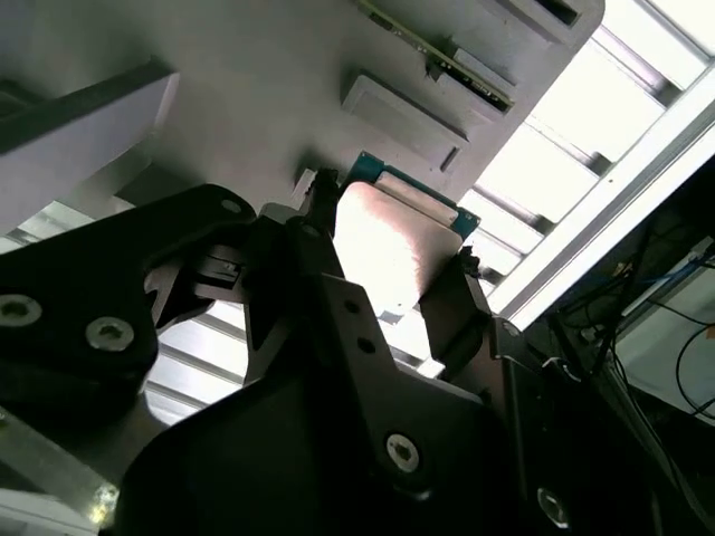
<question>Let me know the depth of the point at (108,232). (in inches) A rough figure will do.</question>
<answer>~3 in</answer>
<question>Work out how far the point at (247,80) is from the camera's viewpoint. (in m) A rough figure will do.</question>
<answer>~0.19 m</answer>
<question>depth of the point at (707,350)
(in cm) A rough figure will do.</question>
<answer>~121 cm</answer>
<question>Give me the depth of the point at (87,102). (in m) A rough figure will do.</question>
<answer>~0.14 m</answer>
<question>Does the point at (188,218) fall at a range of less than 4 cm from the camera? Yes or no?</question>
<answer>no</answer>
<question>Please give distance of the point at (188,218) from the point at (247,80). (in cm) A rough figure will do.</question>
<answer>~12 cm</answer>
